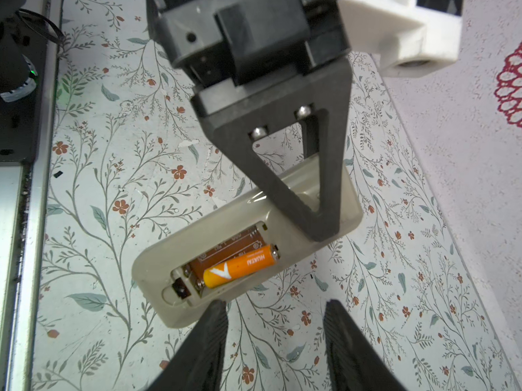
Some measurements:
Work out how far left or right the remote control at 161,267 is from the claw. I need it in centimetres. Roughly is fine. -> 6 to the left
Along the tool's pointing axis, how far past the tip is the remote control at 161,267 (centimetres)? Roughly is fine. Number only. -> 3
